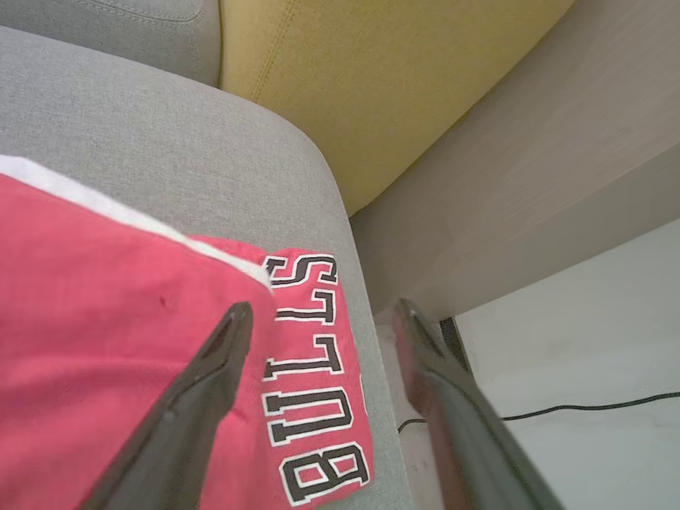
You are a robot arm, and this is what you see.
Please tell me the depth of the yellow backrest near (359,85) as seen from the camera. In mm, please. Number only.
Answer:
417
Please tell me the depth of the pale floor near (642,319) as seen from the camera. In mm, please. Number only.
Answer:
567
Please tell me the depth of the spot at pixel (276,127) as seen from the camera. In mm, please. Number only.
Answer:
376
Please tell me the depth of the spot at pixel (520,42) as seen from the camera. In mm, please. Number only.
Answer:
422
